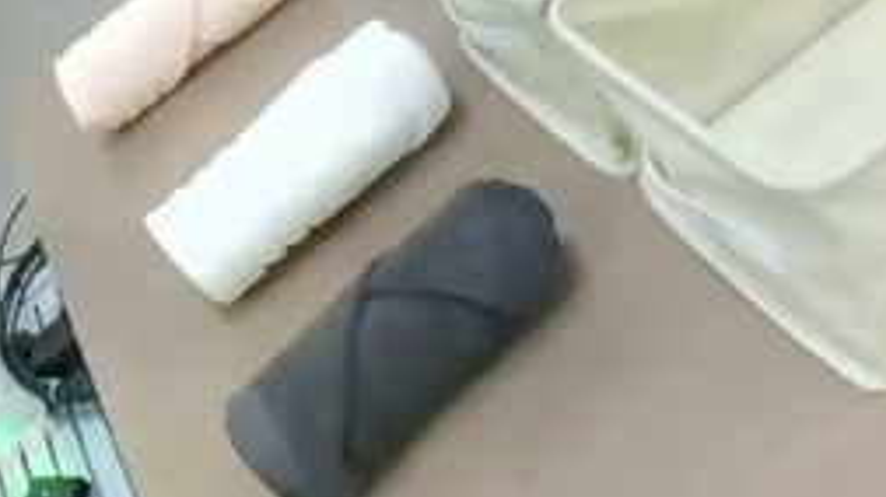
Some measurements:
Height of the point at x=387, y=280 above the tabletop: 3 inches
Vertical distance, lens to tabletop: 20 inches
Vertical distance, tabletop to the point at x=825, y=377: 0 inches
